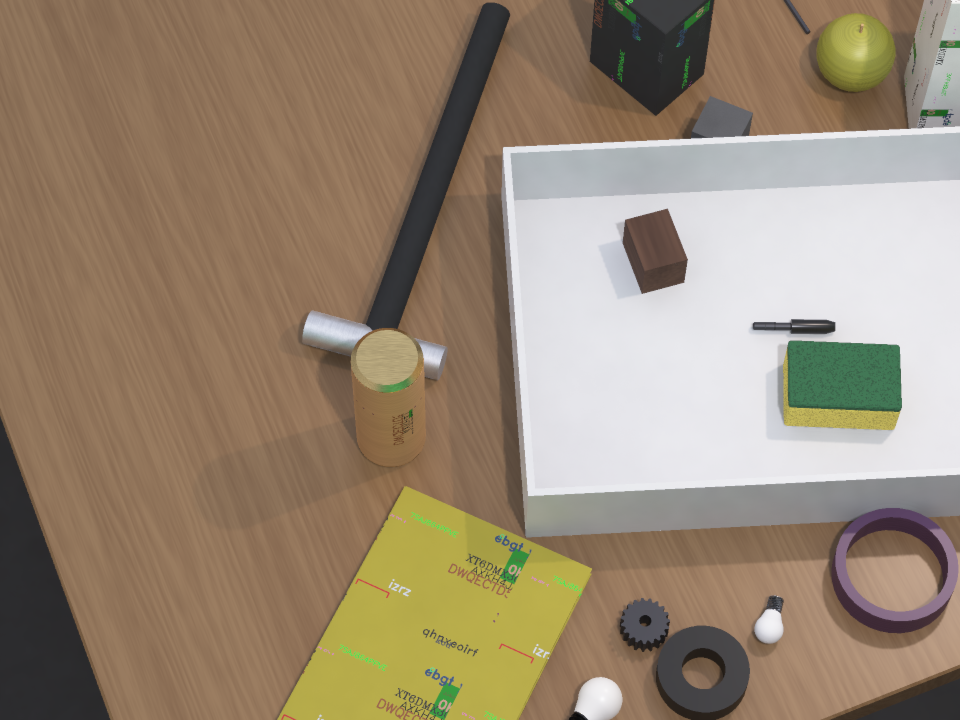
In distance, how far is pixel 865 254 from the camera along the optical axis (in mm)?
2119

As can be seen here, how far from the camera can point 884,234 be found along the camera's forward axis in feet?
6.98

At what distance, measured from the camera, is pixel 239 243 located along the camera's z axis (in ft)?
6.97

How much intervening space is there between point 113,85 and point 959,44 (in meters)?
0.69

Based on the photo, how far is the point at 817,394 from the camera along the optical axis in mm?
2018

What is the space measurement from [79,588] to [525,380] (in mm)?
367

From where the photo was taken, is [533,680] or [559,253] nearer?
[533,680]

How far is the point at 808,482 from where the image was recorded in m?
1.95

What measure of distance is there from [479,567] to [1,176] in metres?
0.52

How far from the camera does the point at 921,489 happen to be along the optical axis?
1970 mm

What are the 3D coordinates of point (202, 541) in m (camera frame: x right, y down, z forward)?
(-0.209, 0.137, 2.004)

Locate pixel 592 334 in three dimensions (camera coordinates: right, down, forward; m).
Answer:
(0.088, -0.020, 2.084)

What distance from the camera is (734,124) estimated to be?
2.13 m

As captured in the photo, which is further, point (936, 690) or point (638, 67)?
point (936, 690)

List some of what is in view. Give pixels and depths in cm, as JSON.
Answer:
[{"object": "hammer", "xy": [422, 204], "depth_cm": 211.2}, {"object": "plug", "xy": [799, 326], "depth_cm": 207.6}]

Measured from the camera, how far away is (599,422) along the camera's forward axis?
2.05 meters

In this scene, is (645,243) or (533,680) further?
(645,243)

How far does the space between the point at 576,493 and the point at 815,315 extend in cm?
27.9
